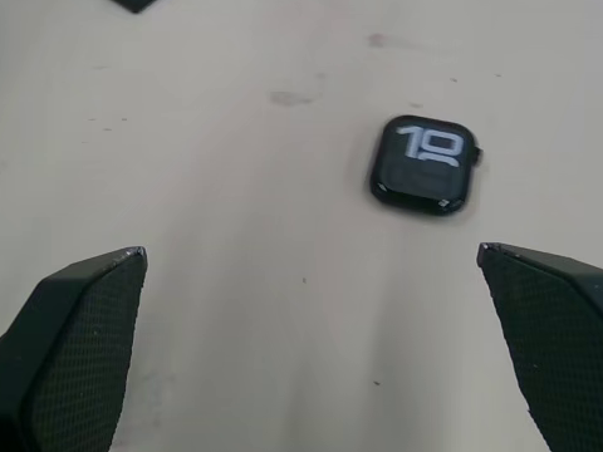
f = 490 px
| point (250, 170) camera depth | 7.3 inches |
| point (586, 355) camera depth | 2.9 inches |
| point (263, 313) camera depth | 6.3 inches |
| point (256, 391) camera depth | 5.8 inches |
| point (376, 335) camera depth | 6.1 inches |
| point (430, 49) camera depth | 8.4 inches |
